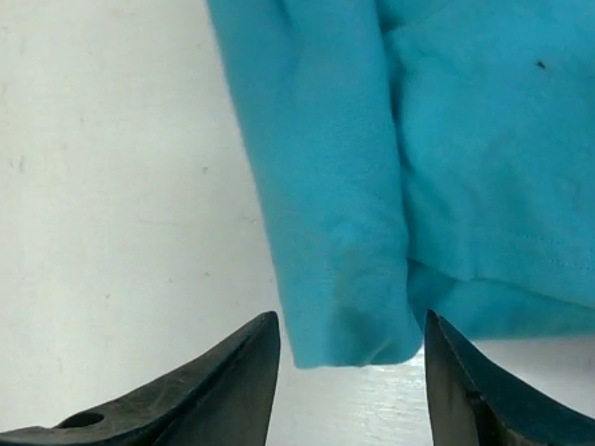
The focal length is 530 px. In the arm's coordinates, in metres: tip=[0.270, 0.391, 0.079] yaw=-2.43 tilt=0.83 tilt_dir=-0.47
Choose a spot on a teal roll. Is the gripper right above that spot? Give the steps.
Teal roll: at (331, 214)
Spot straight below the gripper: (396, 304)
Gap right in the picture ≈ -0.020 m
Gap up in the picture ≈ 0.032 m
Picture right, in the arm's axes = (cos(yaw), sin(yaw)) = (cos(-2.43), sin(-2.43)) = (-0.757, -0.653)
Picture up, in the arm's axes = (-sin(yaw), cos(yaw)) = (0.653, -0.757)
Move = gap right · picture right + gap up · picture up = -0.020 · (-0.757, -0.653) + 0.032 · (0.653, -0.757) = (0.036, -0.011) m
Goal = tip + move = (0.270, 0.391) + (0.036, -0.011) = (0.306, 0.380) m
Length of the move = √(0.036² + (-0.011)²) = 0.038 m
Lined up (within 0.02 m)? 0.038 ≥ 0.02, so no
